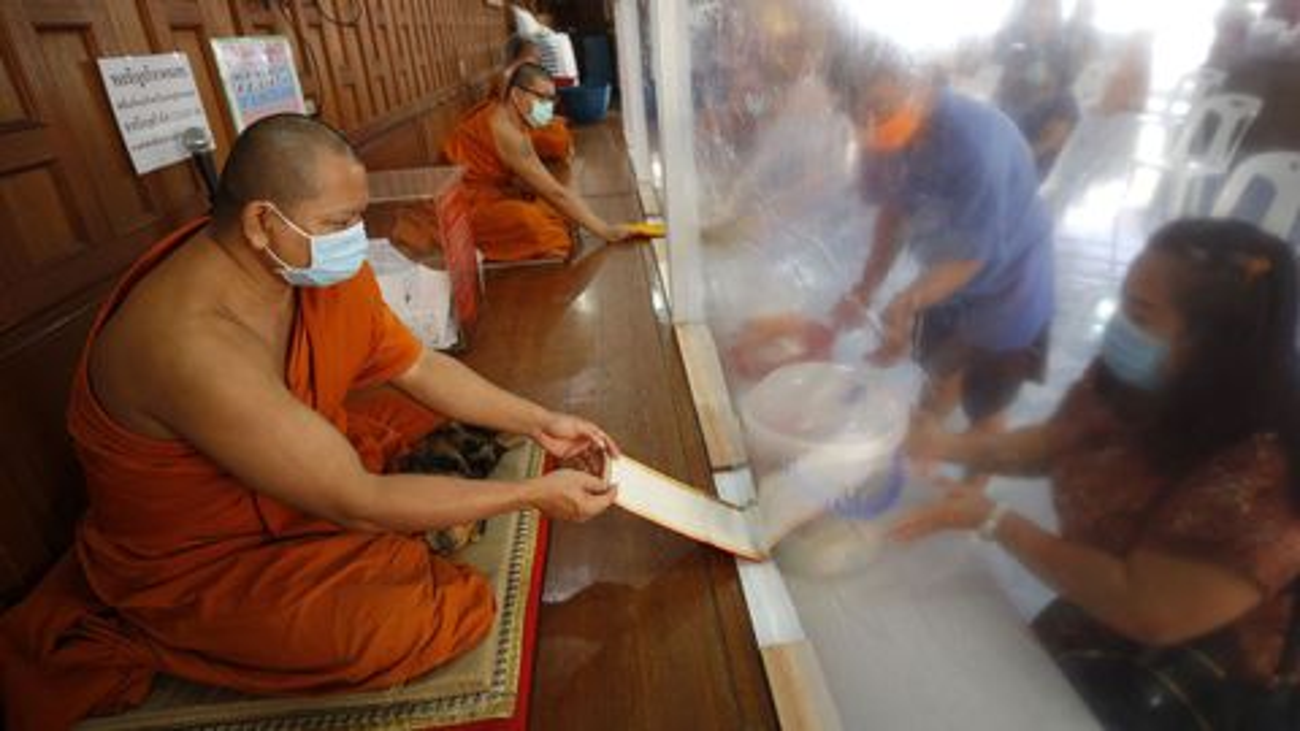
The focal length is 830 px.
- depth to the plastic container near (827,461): 1.33 m
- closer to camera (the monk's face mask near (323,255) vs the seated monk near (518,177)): the monk's face mask
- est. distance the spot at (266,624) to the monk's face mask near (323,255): 0.58 m
